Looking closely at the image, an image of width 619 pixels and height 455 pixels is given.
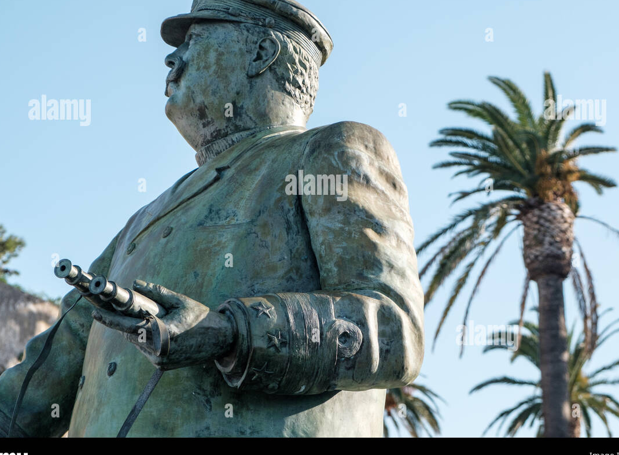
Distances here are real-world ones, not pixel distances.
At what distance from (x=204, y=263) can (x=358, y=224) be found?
0.64 m

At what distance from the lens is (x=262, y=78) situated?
5095 millimetres

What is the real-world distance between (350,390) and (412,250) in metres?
0.62

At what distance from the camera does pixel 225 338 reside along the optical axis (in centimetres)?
371

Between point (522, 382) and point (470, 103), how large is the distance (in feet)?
22.0

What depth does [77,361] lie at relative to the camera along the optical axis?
5.10 meters

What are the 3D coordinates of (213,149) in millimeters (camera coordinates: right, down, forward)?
(-432, -352, 5112)

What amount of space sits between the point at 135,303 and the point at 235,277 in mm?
762

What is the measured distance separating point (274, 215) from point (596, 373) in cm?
2161

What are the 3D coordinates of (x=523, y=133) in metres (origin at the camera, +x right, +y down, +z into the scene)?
(3.88, -1.70, 20.57)

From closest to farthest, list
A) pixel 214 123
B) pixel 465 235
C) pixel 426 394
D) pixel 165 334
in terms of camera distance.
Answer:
1. pixel 165 334
2. pixel 214 123
3. pixel 465 235
4. pixel 426 394

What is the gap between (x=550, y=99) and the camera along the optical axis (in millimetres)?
21567

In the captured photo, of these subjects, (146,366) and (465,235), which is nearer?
(146,366)

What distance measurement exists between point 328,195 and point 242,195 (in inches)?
18.6

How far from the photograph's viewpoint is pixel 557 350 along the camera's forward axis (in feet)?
63.5

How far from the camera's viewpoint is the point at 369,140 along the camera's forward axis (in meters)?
4.51

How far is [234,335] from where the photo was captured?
12.2ft

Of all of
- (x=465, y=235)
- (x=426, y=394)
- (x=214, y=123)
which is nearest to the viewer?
(x=214, y=123)

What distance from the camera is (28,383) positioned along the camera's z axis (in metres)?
4.94

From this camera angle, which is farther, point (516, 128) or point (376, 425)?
point (516, 128)

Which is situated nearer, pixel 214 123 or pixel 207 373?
pixel 207 373

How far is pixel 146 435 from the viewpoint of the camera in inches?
159

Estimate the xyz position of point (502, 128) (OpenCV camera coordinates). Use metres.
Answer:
(3.50, -1.81, 20.55)
